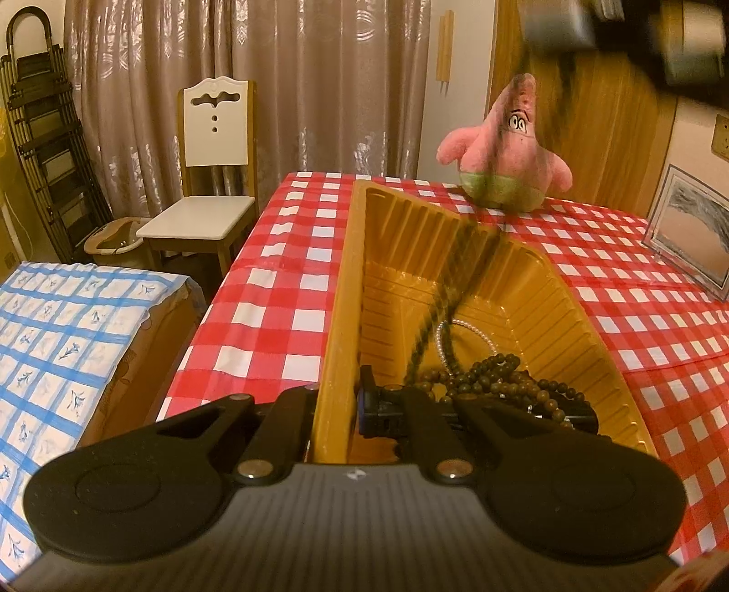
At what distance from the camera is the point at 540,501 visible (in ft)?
0.146

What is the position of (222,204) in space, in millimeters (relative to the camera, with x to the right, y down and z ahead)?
(-548, -346, 1303)

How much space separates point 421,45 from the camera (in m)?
1.071

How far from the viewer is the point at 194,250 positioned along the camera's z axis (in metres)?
1.138

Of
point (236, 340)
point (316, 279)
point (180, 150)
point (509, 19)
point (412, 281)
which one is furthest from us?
point (180, 150)

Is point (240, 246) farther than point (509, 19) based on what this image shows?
Yes

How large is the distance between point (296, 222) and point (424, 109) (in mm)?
1016

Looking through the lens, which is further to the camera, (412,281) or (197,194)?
(197,194)

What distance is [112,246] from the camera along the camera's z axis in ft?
4.451

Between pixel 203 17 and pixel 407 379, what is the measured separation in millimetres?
1563

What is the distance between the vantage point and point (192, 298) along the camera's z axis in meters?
0.836

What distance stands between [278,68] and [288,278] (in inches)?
48.92

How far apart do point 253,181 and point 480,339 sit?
1310 millimetres

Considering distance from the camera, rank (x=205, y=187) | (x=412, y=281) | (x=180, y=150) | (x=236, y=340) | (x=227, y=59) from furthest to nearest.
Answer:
(x=205, y=187), (x=180, y=150), (x=227, y=59), (x=412, y=281), (x=236, y=340)

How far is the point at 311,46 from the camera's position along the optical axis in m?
1.106

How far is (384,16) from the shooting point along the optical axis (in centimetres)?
99.7

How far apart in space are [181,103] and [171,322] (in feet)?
3.375

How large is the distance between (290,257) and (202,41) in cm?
133.4

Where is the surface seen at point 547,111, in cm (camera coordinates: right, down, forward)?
(36.1, -33.1, 50.0)

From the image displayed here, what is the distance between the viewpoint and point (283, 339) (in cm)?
27.1

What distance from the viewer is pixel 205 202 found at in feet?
4.333

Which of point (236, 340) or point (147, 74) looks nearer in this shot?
point (236, 340)

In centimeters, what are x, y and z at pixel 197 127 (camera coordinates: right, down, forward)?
(-67.6, -68.9, 122.3)
